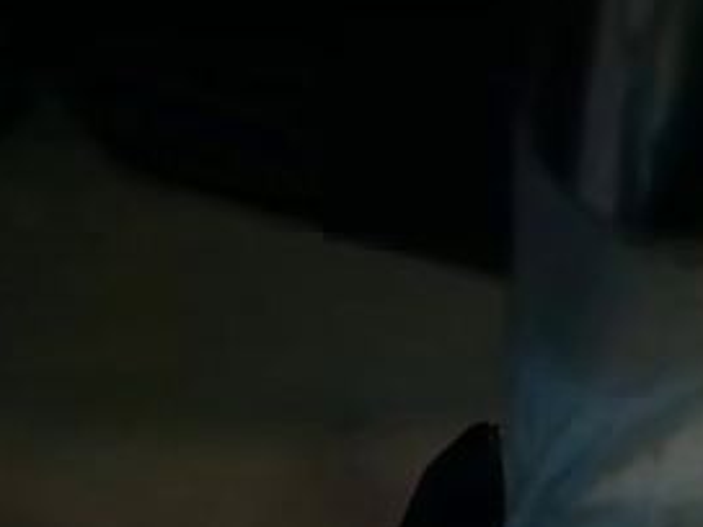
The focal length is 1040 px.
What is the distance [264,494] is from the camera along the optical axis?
0.895 m

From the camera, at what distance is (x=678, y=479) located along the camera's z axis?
0.171 ft

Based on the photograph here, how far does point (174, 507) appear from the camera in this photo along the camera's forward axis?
2.952 feet

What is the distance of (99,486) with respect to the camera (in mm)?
922

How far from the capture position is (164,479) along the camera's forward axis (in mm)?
919

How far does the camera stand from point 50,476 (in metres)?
0.935
